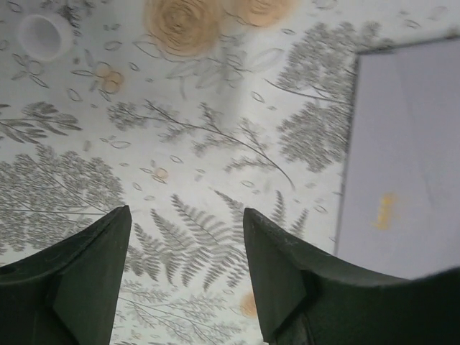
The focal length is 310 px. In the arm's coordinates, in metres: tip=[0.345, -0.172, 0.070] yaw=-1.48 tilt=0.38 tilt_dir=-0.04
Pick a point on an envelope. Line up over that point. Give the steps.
Envelope: pixel (419, 151)
Spot straight below the gripper: (181, 162)
Offset right in the picture ≈ 0.155 m
Offset up in the picture ≈ 0.007 m
Picture right, in the arm's axes = (cos(yaw), sin(yaw)) = (cos(-1.48), sin(-1.48)) = (0.091, -0.996)
Picture up, in the arm's axes = (-sin(yaw), cos(yaw)) = (0.996, 0.091)
Move = offset right · picture right + offset up · picture up = 0.155 · (0.091, -0.996) + 0.007 · (0.996, 0.091) = (0.021, -0.154) m
Target = tip + move = (0.345, -0.172) + (0.021, -0.154) = (0.366, -0.326) m
Length of the move = √(0.021² + (-0.154)²) = 0.155 m
Lined up to begin with (within 0.02 m)? 0.155 ≥ 0.02, so no
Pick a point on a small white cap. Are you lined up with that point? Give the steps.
Small white cap: pixel (42, 34)
Spot straight below the gripper: (181, 162)
Offset right in the picture ≈ -0.072 m
Offset up in the picture ≈ 0.076 m
Picture right, in the arm's axes = (cos(yaw), sin(yaw)) = (cos(-1.48), sin(-1.48)) = (0.091, -0.996)
Picture up, in the arm's axes = (-sin(yaw), cos(yaw)) = (0.996, 0.091)
Move = offset right · picture right + offset up · picture up = -0.072 · (0.091, -0.996) + 0.076 · (0.996, 0.091) = (0.069, 0.079) m
Target = tip + move = (0.345, -0.172) + (0.069, 0.079) = (0.414, -0.093) m
Length of the move = √(0.069² + 0.079²) = 0.105 m
Lined up (within 0.02 m)? 0.105 ≥ 0.02, so no
